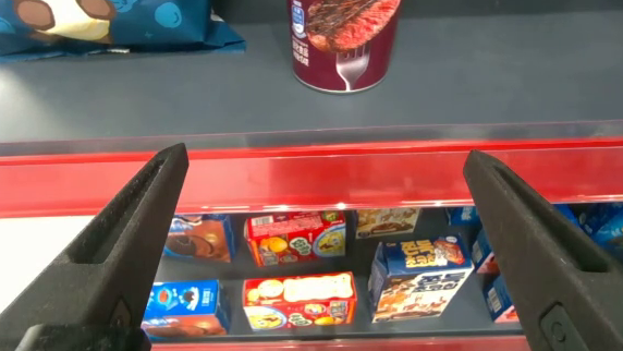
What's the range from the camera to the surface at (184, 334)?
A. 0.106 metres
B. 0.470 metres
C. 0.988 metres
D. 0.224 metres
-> B
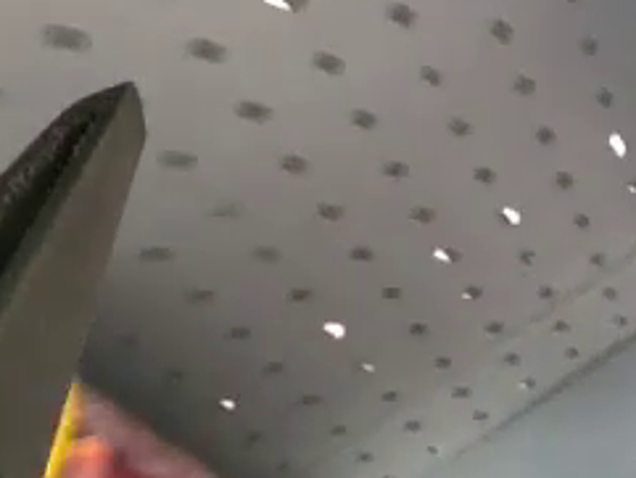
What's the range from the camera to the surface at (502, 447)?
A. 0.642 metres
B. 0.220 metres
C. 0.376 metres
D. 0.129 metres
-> C
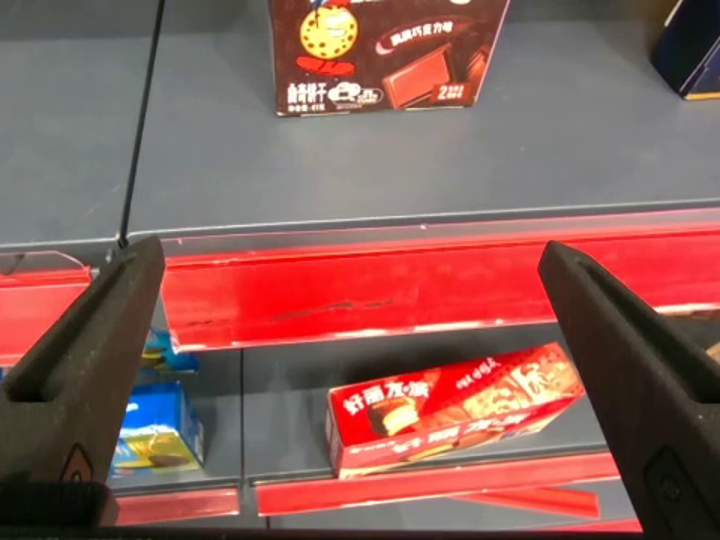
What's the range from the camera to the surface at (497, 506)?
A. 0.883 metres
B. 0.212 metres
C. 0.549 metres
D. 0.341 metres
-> C
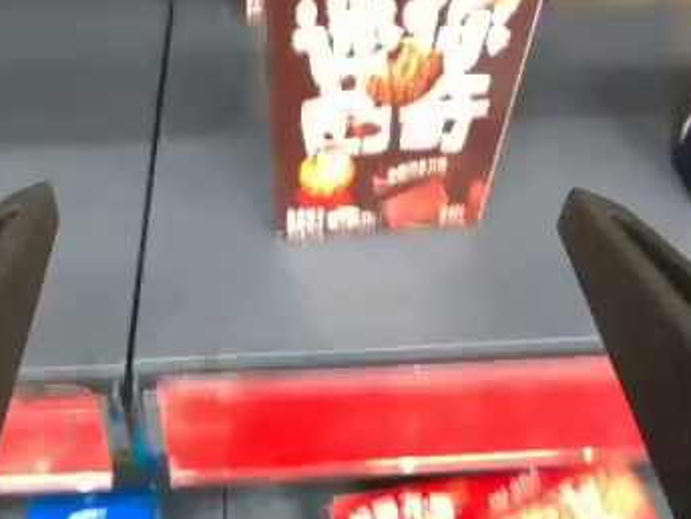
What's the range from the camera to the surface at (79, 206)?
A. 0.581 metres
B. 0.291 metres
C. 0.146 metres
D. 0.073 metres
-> B
